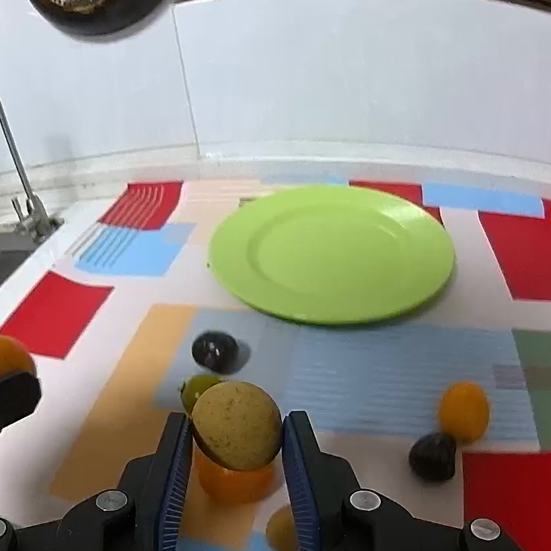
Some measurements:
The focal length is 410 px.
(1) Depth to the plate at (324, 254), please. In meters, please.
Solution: about 0.354m
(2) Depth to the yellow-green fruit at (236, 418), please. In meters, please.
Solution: about 0.112m
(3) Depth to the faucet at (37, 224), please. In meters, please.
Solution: about 0.504m
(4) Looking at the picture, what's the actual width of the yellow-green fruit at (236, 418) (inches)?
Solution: about 1.0in
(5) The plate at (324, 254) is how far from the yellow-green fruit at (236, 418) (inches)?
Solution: about 10.5in
